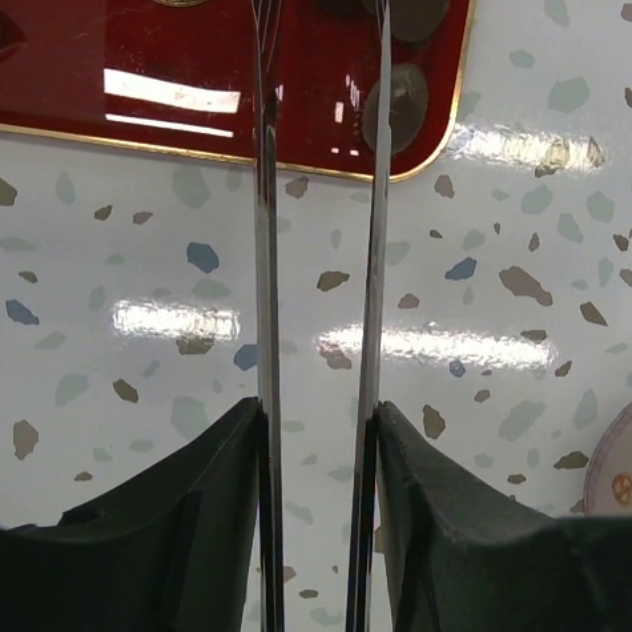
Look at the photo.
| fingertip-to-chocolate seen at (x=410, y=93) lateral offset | 34 millimeters right |
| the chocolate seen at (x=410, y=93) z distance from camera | 205 millimeters |
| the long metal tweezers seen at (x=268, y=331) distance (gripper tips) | 105 millimeters |
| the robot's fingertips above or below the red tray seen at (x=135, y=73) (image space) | below |
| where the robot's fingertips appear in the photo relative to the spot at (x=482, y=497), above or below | above |
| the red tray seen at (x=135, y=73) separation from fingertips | 163 millimeters |
